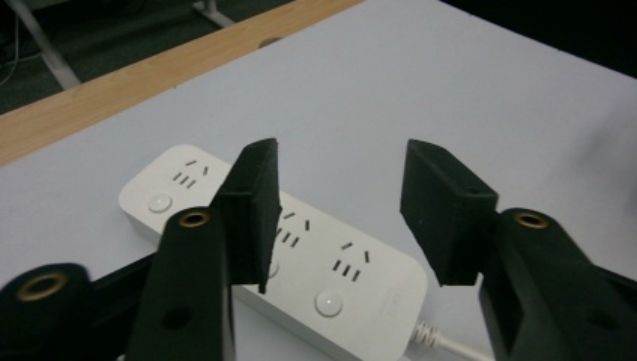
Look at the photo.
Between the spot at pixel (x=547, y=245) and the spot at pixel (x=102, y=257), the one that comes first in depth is the spot at pixel (x=547, y=245).
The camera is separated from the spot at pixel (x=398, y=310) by 181 mm.
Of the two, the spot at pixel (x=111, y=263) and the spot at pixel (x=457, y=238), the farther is the spot at pixel (x=111, y=263).
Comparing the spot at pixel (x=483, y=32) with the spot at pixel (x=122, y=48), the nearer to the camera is the spot at pixel (x=483, y=32).
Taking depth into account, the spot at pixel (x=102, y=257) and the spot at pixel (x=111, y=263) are 9 mm apart.
